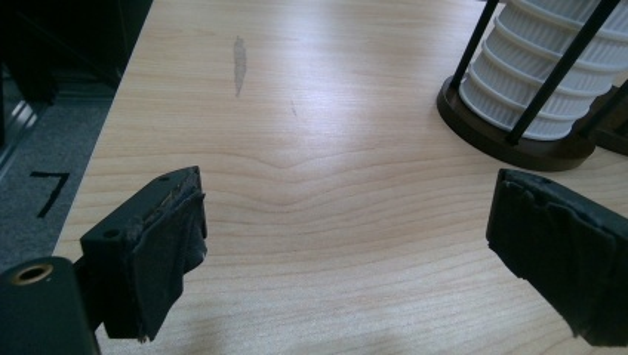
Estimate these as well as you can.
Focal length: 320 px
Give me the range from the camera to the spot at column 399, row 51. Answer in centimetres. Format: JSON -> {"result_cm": 30.6}
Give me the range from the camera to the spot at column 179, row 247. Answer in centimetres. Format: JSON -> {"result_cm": 7.8}
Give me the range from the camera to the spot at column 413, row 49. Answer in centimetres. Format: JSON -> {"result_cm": 31.3}
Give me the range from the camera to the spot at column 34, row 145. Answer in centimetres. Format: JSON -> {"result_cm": 111.4}
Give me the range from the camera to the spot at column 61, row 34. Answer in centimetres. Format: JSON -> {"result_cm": 122.9}
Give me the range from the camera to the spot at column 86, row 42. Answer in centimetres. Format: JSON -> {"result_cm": 127.4}
